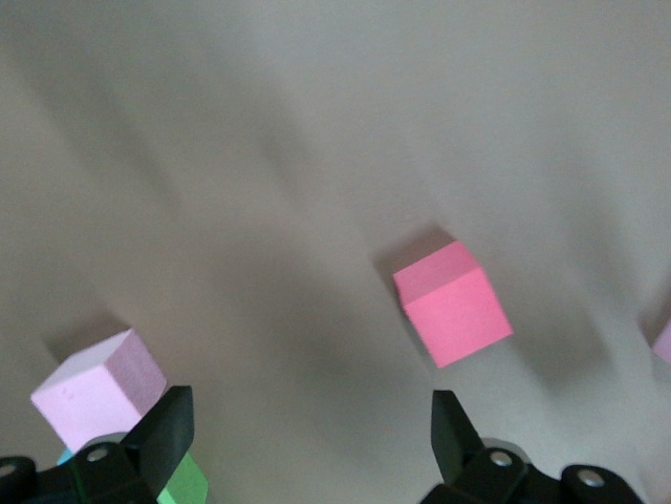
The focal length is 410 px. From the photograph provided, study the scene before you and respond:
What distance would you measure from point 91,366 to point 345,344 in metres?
0.199

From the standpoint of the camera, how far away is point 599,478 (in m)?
0.094

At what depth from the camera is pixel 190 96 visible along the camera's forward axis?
0.289 metres

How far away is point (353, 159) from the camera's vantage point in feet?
1.002

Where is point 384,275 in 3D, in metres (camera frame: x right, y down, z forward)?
(0.037, 0.016, 0.336)

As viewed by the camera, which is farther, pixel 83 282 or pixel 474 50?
pixel 83 282

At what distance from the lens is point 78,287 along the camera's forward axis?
1.104 feet

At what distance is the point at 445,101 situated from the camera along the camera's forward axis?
0.960ft

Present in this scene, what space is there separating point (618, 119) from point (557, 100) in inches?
1.95

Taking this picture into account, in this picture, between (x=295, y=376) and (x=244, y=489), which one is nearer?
(x=295, y=376)

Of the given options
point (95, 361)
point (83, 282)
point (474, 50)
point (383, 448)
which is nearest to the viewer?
point (474, 50)

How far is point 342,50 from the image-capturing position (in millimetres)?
281

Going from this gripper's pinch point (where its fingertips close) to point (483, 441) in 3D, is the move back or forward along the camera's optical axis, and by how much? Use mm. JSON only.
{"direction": "back", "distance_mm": 45}

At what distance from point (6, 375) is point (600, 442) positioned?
0.563 meters

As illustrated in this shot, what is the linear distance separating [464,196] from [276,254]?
156mm

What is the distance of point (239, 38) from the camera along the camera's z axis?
0.277 meters

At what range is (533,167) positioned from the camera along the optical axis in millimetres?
309

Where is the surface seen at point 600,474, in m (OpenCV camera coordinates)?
(0.062, 0.051, 0.095)

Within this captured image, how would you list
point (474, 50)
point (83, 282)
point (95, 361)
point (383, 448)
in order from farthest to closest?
point (383, 448) > point (83, 282) > point (95, 361) > point (474, 50)

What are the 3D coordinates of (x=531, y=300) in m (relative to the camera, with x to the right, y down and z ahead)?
(0.164, 0.038, 0.346)

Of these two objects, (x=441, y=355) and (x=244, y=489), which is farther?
(x=244, y=489)

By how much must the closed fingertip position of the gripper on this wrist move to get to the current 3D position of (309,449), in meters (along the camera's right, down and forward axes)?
(-0.018, 0.126, 0.230)

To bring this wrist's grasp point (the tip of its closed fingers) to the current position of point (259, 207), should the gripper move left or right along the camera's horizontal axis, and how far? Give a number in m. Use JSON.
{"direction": "left", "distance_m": 0.051}

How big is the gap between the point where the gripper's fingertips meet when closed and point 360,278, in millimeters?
180

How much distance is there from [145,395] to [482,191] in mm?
316

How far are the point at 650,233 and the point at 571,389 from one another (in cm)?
15.4

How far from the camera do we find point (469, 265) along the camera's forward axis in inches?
11.13
